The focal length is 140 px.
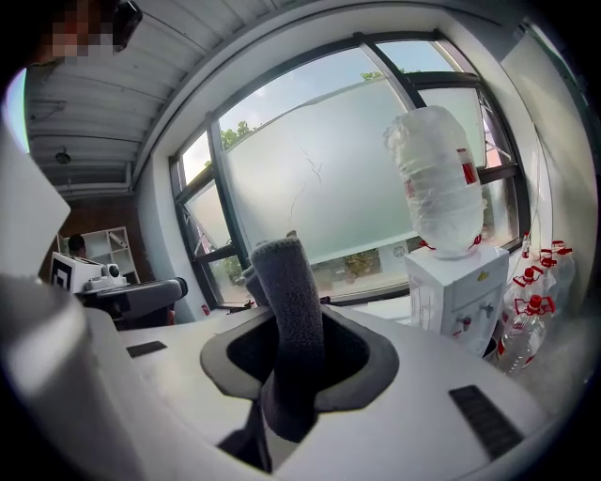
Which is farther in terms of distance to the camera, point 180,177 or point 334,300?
point 180,177

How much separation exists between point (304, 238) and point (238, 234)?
0.624 m

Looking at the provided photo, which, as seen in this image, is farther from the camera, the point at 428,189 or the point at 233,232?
the point at 233,232

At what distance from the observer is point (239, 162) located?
1176mm

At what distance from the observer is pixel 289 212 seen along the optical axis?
1115mm

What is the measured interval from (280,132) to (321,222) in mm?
811

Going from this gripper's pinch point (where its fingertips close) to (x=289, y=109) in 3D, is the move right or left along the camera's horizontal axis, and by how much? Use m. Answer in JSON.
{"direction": "left", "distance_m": 0.090}

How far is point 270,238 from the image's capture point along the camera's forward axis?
3.986ft

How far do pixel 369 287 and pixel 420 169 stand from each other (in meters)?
0.998

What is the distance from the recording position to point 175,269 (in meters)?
1.377

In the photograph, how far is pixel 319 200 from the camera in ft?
3.360

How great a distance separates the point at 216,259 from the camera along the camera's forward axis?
1.459 metres

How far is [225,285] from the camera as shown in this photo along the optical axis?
1596 millimetres

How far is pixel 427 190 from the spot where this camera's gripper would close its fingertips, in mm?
468

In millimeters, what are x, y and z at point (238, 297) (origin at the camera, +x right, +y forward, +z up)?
(-765, 1554, -738)

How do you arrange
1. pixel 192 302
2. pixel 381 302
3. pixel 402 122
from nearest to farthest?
pixel 402 122 < pixel 381 302 < pixel 192 302

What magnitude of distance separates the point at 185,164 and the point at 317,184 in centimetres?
185.8

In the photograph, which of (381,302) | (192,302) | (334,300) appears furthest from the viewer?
(192,302)

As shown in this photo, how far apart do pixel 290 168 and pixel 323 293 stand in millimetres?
1099

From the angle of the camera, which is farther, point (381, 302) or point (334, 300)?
point (334, 300)

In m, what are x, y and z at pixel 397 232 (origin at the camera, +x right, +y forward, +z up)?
(0.682, 0.895, 0.027)

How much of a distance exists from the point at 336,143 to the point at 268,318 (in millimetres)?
1129

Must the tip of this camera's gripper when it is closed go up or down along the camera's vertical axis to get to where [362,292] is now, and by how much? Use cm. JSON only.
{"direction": "down", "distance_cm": 40.1}

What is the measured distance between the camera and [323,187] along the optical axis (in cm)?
99.7

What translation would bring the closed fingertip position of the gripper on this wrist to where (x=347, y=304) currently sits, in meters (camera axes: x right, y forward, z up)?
(0.380, 0.939, -0.498)

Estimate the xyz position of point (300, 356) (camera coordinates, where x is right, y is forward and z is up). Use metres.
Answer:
(0.000, 0.075, -0.077)

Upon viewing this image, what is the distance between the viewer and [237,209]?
49.77 inches
